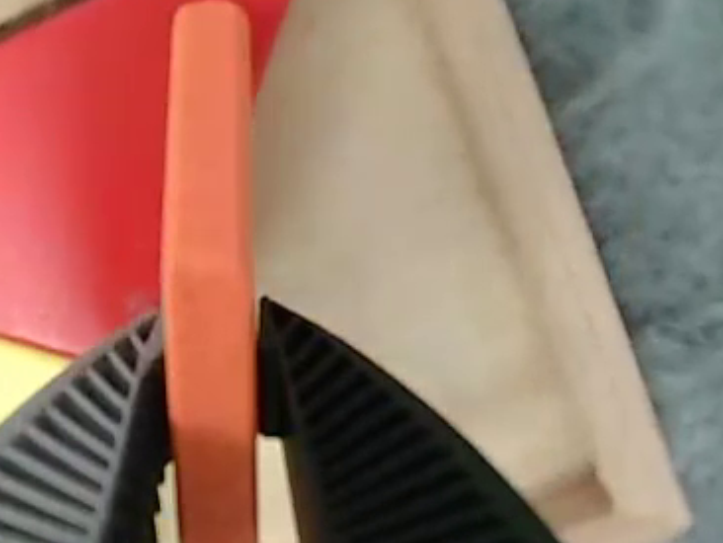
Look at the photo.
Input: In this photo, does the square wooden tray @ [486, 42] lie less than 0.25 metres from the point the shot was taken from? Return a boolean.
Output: true
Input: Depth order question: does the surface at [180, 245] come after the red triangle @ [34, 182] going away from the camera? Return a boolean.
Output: false
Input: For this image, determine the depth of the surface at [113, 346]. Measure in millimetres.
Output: roughly 109 millimetres
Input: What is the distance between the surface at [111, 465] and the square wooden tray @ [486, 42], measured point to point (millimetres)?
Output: roughly 71 millimetres
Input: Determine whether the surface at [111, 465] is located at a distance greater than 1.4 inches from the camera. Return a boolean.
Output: true
